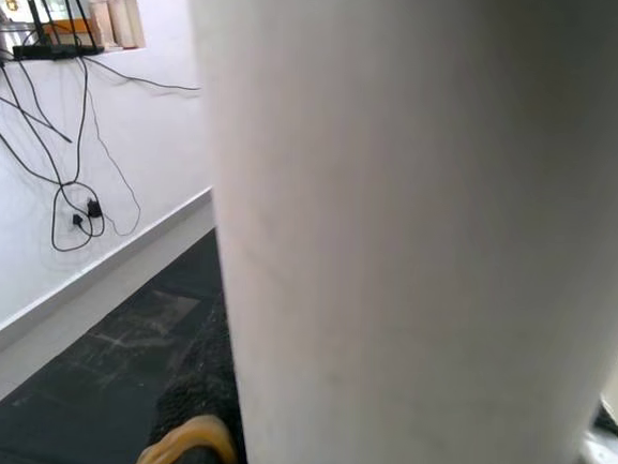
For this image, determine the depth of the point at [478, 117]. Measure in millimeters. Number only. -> 41
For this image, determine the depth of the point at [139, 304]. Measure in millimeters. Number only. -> 425
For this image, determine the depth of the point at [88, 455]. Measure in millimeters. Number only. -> 283
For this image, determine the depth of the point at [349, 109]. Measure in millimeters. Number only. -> 44
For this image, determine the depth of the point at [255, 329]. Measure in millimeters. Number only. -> 61
